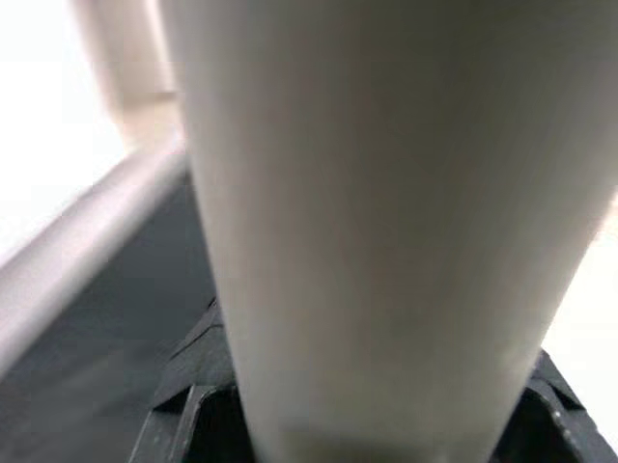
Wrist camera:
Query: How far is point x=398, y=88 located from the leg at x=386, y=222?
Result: 0.5 in.
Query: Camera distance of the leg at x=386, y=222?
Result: 1.5 in.
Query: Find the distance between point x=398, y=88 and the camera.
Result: 1.3 in.
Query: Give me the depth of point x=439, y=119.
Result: 1.3 in.
